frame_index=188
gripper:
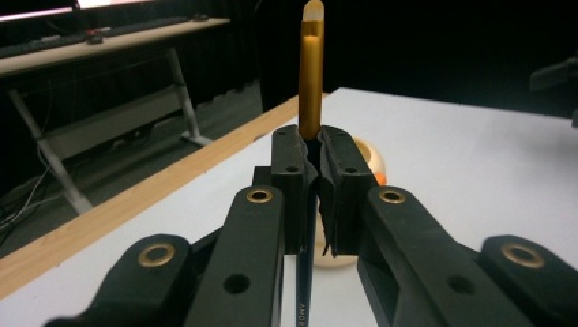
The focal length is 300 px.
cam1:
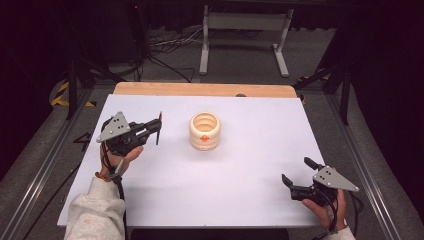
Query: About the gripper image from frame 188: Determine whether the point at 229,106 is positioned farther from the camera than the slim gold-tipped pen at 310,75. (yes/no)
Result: yes
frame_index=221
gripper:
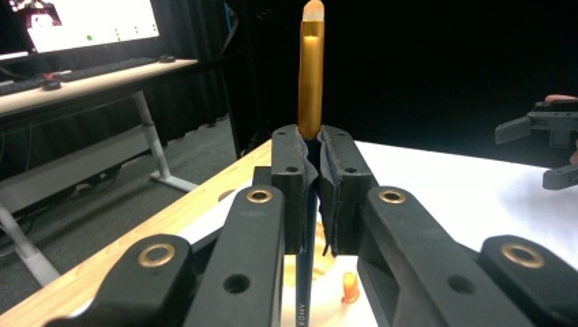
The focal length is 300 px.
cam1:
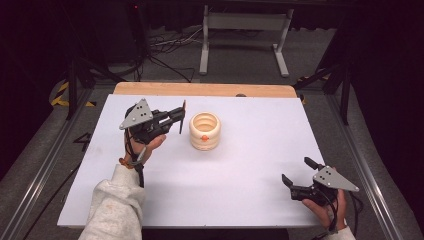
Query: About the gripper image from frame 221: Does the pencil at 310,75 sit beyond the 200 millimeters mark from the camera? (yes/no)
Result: no
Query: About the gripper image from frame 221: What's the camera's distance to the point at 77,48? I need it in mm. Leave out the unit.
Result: 1364
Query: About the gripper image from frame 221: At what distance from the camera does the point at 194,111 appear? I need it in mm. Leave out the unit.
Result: 2563
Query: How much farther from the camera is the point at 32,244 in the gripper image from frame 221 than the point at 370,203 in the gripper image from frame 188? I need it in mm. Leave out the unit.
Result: 1288
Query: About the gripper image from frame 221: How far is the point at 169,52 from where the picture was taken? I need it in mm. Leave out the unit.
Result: 2191
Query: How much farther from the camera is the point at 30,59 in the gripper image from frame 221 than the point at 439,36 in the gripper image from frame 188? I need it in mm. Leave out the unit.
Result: 429
